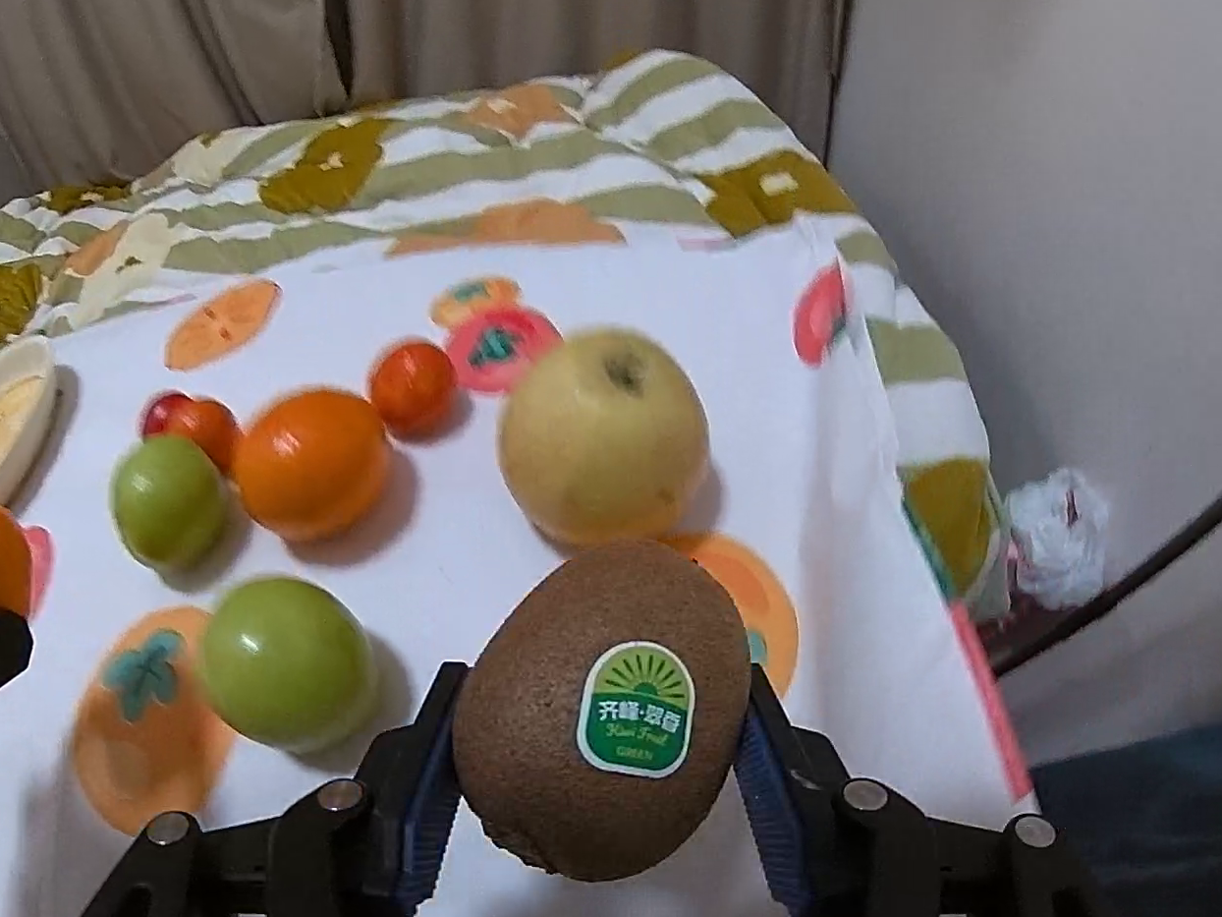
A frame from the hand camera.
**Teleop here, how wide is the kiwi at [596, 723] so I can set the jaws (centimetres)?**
I'd estimate 4.6 cm.

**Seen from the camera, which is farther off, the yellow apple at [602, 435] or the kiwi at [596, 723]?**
The yellow apple, I'd say.

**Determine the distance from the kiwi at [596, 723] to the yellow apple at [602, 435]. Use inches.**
Around 4.1 in, point to point.

